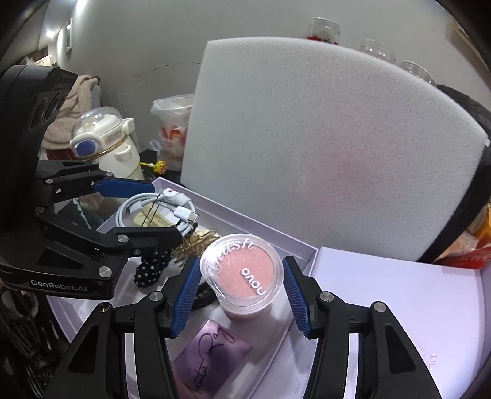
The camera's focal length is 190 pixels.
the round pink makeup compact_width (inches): 2
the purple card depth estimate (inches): 5
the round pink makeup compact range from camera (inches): 5
